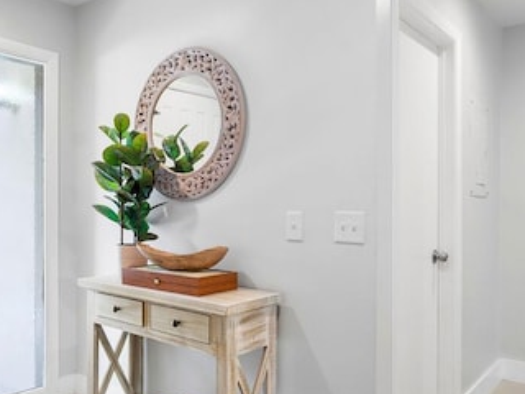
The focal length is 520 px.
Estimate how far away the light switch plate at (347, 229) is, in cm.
204.1
